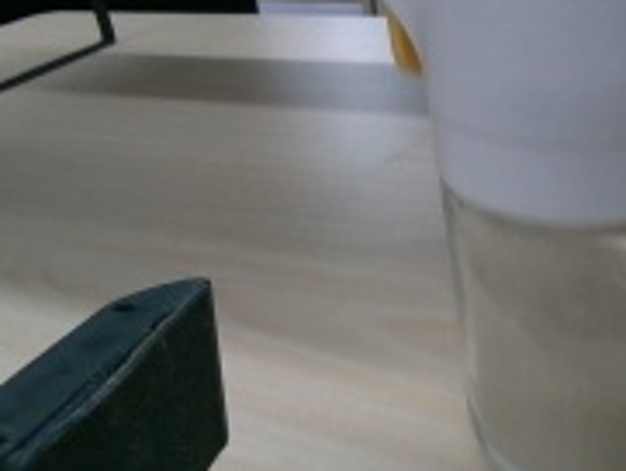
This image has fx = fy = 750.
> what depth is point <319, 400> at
Measured from the camera, point <319, 400> is 24.0 centimetres away.
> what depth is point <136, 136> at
Measured from the camera, point <136, 136> is 47.6 centimetres away.
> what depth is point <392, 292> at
Measured from the camera, point <392, 292> is 28.5 centimetres away.
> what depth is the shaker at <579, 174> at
Measured from the camera, the shaker at <579, 174> is 13.2 centimetres away.
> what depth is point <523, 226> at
Measured from the camera, point <523, 226> is 14.2 centimetres away.
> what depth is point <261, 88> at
Measured from the camera, point <261, 88> is 52.6 centimetres away.
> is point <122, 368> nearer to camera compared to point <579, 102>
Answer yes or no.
yes
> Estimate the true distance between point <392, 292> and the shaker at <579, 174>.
distance from point <392, 292> to the shaker at <579, 174> is roughly 15.8 centimetres
